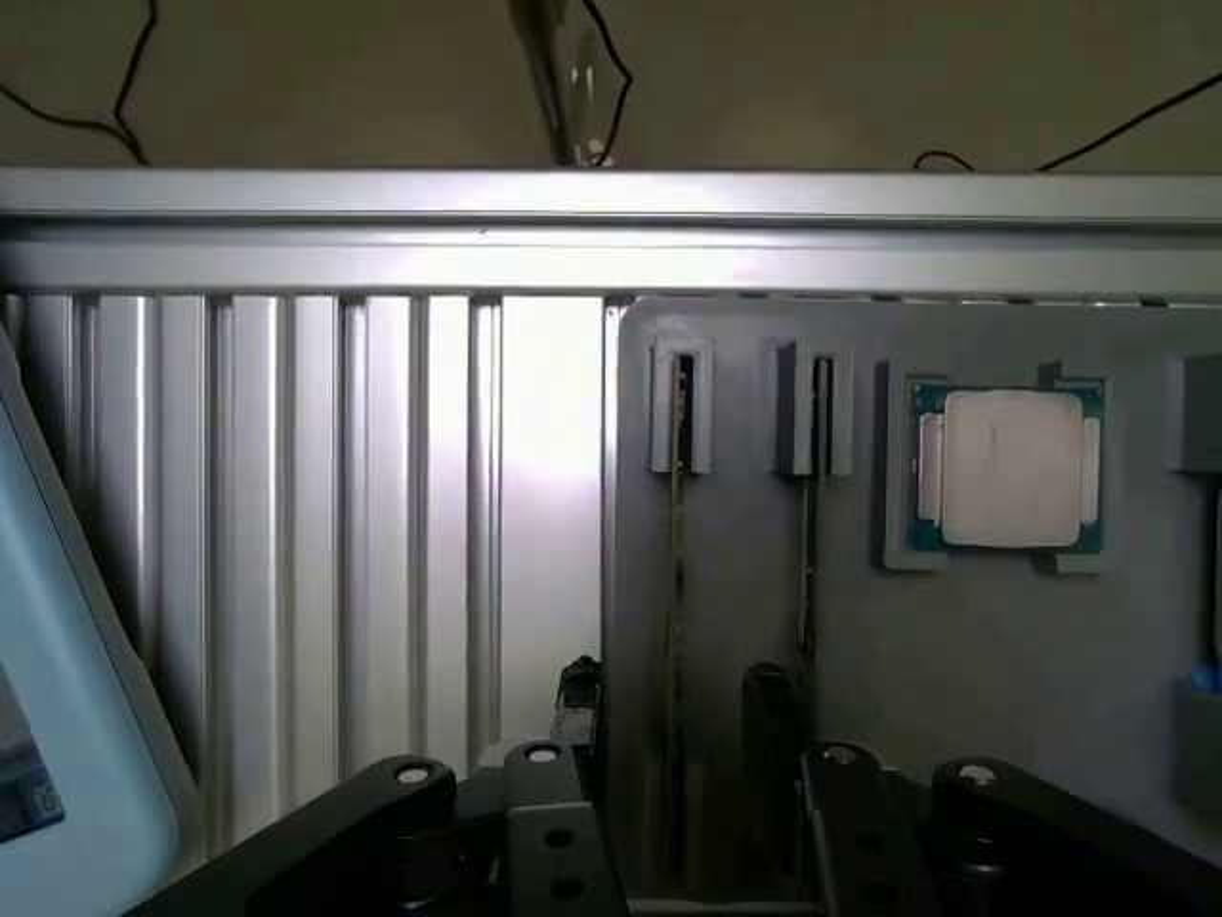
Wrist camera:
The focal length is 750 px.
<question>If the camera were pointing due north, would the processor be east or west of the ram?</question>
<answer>east</answer>
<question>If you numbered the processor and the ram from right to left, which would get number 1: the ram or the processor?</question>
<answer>the processor</answer>
